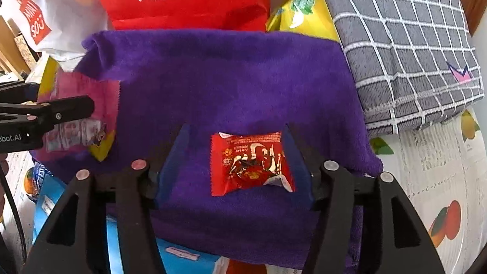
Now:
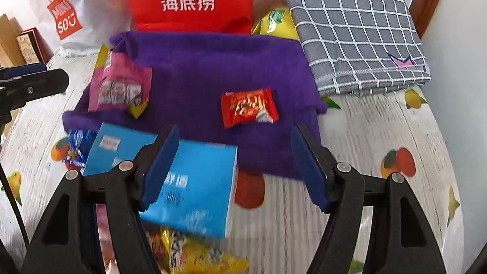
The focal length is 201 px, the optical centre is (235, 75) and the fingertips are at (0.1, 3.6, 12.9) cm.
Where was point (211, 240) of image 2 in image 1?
out of view
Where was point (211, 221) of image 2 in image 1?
out of view
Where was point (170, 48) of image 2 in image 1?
[148, 52]
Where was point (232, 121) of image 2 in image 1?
[224, 187]
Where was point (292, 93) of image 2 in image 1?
[327, 127]
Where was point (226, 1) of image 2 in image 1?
out of view
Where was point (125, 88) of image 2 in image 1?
[79, 124]
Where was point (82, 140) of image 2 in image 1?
[42, 180]
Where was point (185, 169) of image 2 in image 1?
out of view
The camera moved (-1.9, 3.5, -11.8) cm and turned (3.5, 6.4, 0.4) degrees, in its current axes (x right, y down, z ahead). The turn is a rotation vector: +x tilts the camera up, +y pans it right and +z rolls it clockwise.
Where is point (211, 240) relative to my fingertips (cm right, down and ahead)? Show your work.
Same point in image 1: out of view, so can't triangulate
Estimated depth ≈ 15.4 cm
Right of the camera ≈ -2.5 cm
Down from the camera ≈ 17.2 cm
Offset = (right, down, depth) - fingertips = (-2.5, 17.2, 15.4) - (0.1, 3.6, 12.9) = (-2.6, 13.6, 2.5) cm
Between the fingers? no
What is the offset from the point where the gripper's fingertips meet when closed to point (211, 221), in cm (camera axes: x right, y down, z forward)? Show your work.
Same point in image 1: out of view, so can't triangulate
Estimated depth ≈ 12.8 cm
Right of the camera ≈ -1.9 cm
Down from the camera ≈ 11.7 cm
Offset = (right, down, depth) - fingertips = (-1.9, 11.7, 12.8) - (0.1, 3.6, 12.9) = (-2.0, 8.1, -0.1) cm
Between the fingers? no
